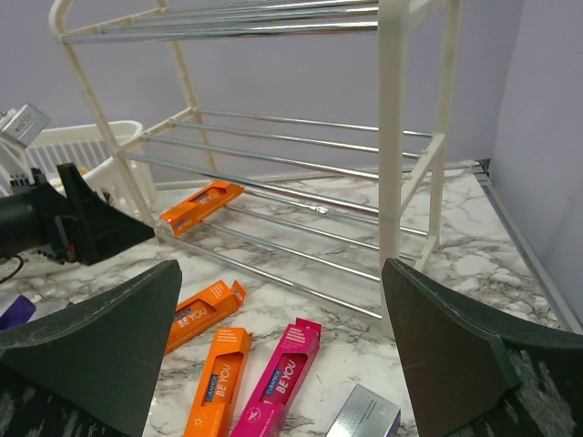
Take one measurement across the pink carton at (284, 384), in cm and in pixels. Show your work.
Real size ≈ 4.3 cm
Endpoints: (263, 374), (297, 391)
Apparent size = √((297 - 263)² + (391 - 374)²) = 38 px
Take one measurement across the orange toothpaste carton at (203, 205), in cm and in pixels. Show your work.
Real size ≈ 4.7 cm
Endpoints: (196, 194), (209, 215)
Apparent size = √((209 - 196)² + (215 - 194)²) = 25 px
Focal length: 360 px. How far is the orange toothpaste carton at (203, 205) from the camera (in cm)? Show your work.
Depth = focal length × real size / apparent size = 360 × 4.7 / 25 = 67.7 cm
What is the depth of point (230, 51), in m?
0.668
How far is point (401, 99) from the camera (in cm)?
26.3
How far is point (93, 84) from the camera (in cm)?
73.9
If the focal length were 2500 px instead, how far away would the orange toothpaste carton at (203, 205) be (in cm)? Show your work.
Depth = focal length × real size / apparent size = 2500 × 4.7 / 25 = 470.0 cm
